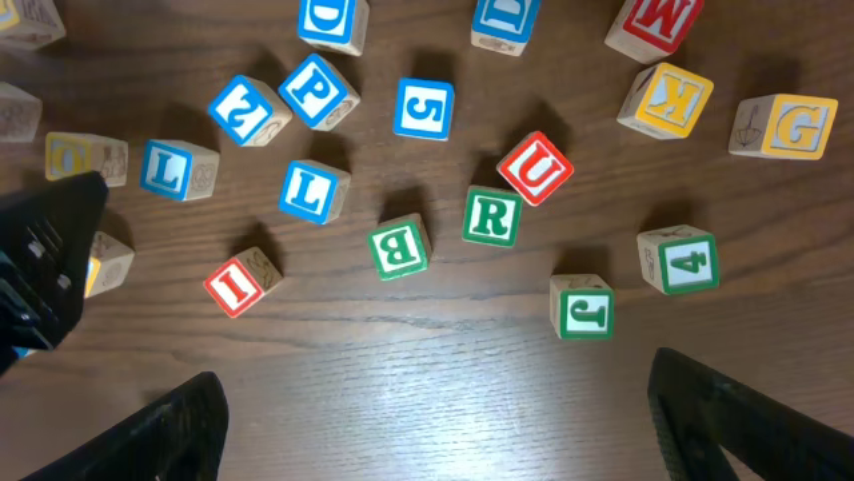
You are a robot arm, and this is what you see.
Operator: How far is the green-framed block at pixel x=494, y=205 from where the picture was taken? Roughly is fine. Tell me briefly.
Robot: The camera is 24 cm from the green-framed block at pixel x=494, y=205.
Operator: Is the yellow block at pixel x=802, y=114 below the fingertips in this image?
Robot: No.
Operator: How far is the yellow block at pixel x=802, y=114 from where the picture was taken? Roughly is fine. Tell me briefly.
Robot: The camera is 22 cm from the yellow block at pixel x=802, y=114.
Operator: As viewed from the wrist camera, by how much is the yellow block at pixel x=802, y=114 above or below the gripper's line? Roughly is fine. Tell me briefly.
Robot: Approximately 4 cm up.
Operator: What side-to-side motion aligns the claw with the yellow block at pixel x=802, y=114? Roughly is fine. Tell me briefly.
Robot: Best guess: 19 cm to the right.
